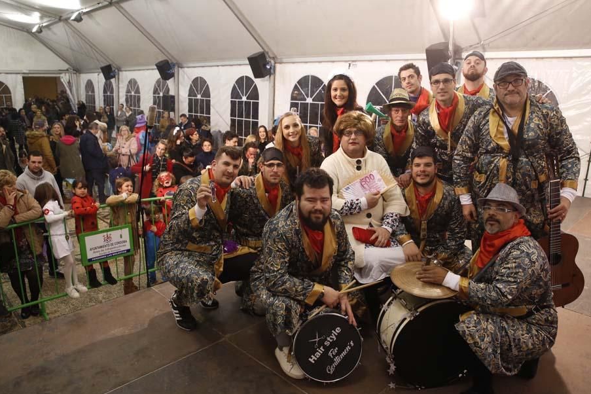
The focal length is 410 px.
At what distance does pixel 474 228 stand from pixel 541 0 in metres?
5.07

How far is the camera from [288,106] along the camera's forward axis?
1140 cm

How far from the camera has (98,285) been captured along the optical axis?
4796 mm

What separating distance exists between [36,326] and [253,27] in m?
8.85

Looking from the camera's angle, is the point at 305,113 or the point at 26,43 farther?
the point at 26,43

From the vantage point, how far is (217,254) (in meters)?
3.65

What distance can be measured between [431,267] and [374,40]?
7.21 m

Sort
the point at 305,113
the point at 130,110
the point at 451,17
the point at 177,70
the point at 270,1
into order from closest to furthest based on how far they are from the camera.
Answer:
the point at 451,17 → the point at 270,1 → the point at 305,113 → the point at 177,70 → the point at 130,110

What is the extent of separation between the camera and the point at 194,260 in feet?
11.4

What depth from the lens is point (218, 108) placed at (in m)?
13.7

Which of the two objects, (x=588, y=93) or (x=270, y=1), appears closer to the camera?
(x=588, y=93)

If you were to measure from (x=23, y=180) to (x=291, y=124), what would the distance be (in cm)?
370

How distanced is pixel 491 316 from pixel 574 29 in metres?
6.35

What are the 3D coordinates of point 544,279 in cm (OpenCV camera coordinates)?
(154, 51, 257)

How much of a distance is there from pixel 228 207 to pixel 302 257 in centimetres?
89

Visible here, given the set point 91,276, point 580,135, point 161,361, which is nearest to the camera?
point 161,361

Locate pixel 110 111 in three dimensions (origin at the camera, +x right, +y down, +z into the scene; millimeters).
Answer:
(-8372, -3860, 18605)

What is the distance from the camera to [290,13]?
9254 mm

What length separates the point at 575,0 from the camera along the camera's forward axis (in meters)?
6.35

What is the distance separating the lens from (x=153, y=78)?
53.7 feet

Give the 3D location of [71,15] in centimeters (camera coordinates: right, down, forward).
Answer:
(-863, -700, 1586)

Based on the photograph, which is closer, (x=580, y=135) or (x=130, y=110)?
(x=580, y=135)

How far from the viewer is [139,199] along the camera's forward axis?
4.19 meters
